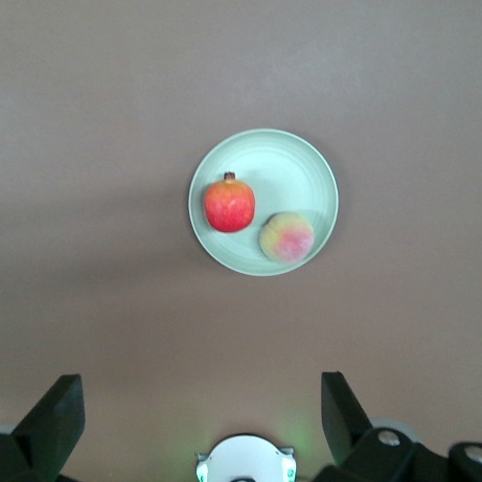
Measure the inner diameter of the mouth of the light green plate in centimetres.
21.4 centimetres

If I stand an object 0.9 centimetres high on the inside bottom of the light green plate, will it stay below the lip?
Yes

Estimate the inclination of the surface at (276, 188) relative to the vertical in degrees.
89 deg

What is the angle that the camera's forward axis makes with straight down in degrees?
17 deg

